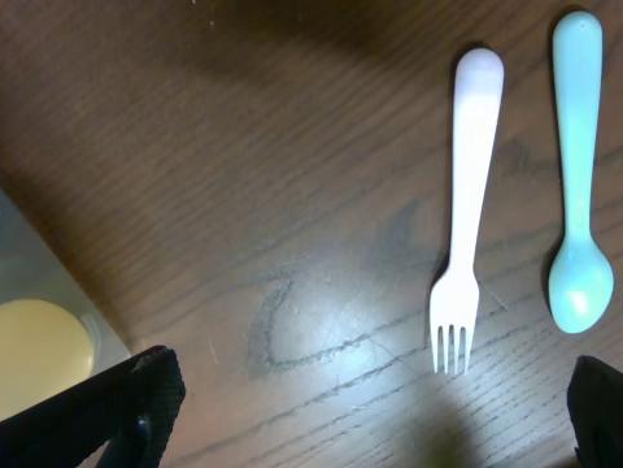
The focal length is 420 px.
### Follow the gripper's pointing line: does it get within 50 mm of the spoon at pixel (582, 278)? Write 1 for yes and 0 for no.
0

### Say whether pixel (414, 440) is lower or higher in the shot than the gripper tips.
lower

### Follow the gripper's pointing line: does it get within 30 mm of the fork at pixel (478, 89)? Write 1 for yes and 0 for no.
0

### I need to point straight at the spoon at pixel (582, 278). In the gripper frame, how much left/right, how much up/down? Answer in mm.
106 to the right, 38 down

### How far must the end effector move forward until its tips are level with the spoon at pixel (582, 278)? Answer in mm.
111

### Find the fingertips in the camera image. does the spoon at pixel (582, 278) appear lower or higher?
higher

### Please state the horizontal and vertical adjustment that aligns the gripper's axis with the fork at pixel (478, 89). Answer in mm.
49 to the right, 51 up

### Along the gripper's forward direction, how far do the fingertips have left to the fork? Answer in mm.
127

